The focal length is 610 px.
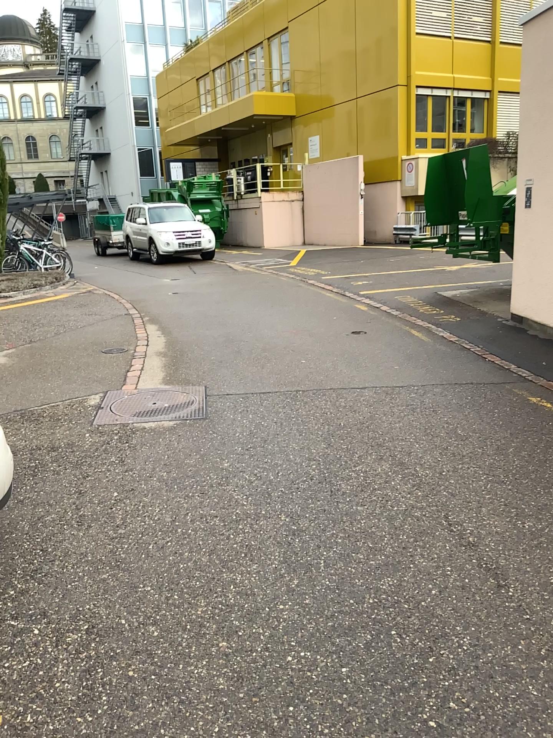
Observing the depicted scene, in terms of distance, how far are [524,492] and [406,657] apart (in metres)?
1.52

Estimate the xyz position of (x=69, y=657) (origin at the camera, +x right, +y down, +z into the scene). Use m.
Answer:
(-0.73, 1.06, 2.18)

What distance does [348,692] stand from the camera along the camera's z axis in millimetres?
2010

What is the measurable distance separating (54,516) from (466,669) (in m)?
2.09

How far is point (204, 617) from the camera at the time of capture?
7.81ft

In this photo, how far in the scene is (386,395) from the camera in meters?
4.88

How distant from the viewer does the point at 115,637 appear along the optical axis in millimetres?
2275

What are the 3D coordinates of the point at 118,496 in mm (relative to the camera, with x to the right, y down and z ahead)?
(-862, 739, 3355)

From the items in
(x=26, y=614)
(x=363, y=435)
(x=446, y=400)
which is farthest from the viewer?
(x=446, y=400)

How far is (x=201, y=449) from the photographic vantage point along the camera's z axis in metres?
3.95

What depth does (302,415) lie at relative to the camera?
449 centimetres

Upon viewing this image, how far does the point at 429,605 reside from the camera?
7.93 ft

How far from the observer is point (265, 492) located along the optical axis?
3375mm

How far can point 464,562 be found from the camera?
270 centimetres

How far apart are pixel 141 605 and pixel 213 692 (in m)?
0.56

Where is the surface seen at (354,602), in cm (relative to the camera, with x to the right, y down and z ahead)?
(32, 96, 244)

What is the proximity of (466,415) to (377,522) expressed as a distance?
1.77 m

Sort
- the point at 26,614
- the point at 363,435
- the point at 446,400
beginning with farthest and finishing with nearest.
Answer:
the point at 446,400, the point at 363,435, the point at 26,614

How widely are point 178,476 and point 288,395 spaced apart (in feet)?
4.98

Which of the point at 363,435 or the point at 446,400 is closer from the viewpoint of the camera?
the point at 363,435

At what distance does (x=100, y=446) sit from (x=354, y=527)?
1.86 m

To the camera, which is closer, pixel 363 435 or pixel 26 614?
pixel 26 614
